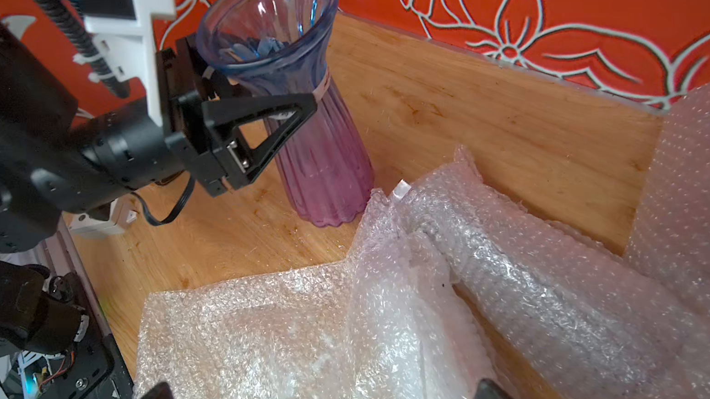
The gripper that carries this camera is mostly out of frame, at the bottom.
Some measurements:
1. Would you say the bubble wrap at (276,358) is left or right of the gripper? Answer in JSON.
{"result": "left"}
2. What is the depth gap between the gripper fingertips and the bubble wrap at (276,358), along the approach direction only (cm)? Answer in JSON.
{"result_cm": 20}
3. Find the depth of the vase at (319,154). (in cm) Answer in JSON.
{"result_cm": 31}
